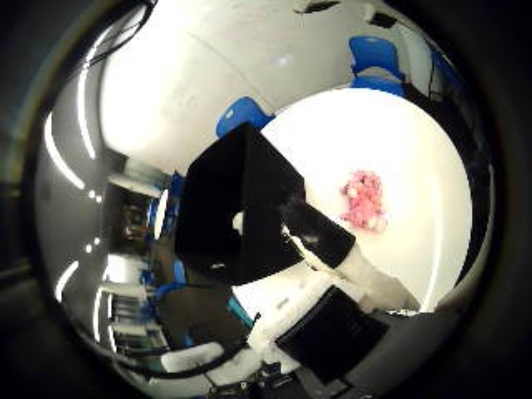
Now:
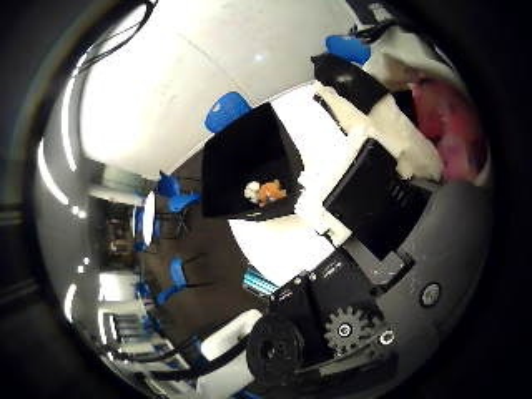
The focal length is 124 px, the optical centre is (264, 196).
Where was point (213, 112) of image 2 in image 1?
[226, 117]
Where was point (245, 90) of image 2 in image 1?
[263, 94]
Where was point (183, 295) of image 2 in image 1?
[183, 292]
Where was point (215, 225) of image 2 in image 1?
hidden
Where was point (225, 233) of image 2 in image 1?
hidden
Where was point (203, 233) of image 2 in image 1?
hidden
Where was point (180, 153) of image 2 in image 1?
[198, 154]
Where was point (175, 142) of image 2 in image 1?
[193, 142]
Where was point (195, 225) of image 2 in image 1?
hidden
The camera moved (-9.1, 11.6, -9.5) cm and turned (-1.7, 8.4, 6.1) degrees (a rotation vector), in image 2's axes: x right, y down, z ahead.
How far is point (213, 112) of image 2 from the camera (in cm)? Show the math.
Same point in image 1: (226, 117)
Lens distortion: too large to triangulate
Depth: about 96.5 cm
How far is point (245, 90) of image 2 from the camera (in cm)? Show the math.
Same point in image 1: (263, 94)
Lens distortion: too large to triangulate
Depth: about 148.3 cm
